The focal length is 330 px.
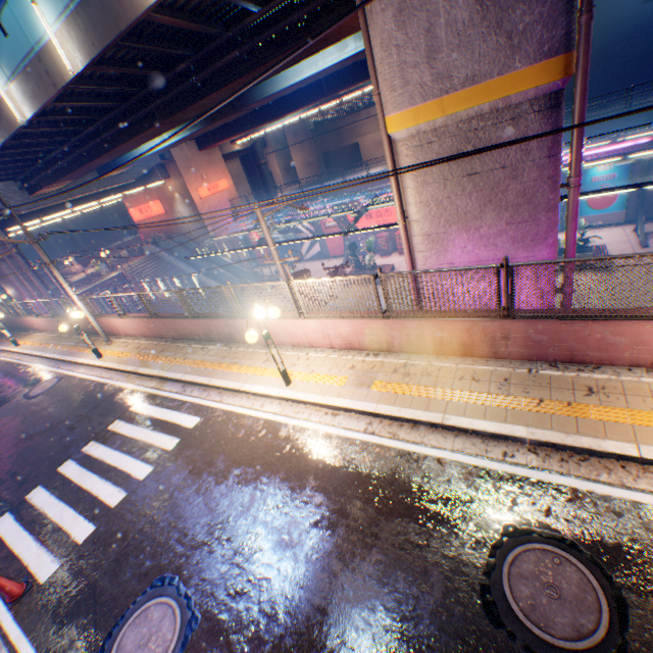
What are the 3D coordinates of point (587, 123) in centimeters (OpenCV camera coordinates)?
(311, -242, 390)

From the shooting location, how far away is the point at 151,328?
45.6 feet

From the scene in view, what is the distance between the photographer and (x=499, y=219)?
23.1 ft

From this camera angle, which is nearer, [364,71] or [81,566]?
[81,566]

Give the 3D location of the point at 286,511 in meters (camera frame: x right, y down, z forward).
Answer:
(-0.72, 3.30, 5.81)

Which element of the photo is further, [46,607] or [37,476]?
[37,476]

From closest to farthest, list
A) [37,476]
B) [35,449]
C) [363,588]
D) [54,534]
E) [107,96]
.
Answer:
[363,588] < [54,534] < [37,476] < [35,449] < [107,96]

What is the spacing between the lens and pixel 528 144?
6121 mm

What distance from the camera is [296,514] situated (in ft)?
18.7

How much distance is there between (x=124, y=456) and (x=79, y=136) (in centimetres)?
1797

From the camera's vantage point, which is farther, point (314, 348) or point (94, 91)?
point (94, 91)

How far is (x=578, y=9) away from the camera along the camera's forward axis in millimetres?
5434

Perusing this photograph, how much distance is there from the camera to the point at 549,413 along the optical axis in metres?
5.67

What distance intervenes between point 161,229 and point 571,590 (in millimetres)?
45197

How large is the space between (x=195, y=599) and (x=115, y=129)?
63.3 ft

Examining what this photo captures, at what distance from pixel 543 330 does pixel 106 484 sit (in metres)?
10.2

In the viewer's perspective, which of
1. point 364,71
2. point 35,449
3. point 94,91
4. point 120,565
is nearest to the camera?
point 120,565

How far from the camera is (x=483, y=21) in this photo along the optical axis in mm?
5457

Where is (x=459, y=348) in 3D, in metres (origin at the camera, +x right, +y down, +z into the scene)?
(3.01, 0.50, 7.38)

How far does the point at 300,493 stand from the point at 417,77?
8.19 meters

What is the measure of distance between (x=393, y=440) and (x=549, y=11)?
757 cm

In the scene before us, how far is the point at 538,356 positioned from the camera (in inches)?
261

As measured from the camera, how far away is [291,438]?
7.27 m
